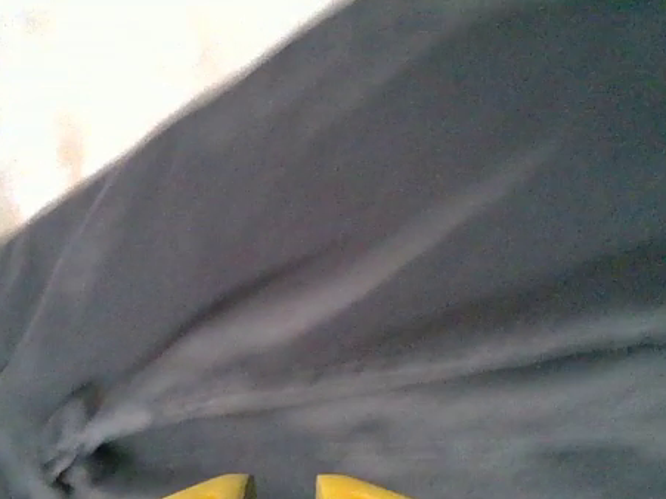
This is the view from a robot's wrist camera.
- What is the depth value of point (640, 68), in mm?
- 150 mm.
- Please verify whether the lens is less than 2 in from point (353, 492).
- No.
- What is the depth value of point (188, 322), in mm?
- 260 mm.
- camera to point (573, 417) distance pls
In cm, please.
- 16.7 cm.
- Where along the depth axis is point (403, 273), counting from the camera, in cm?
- 19.3 cm.
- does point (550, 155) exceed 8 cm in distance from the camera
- Yes.
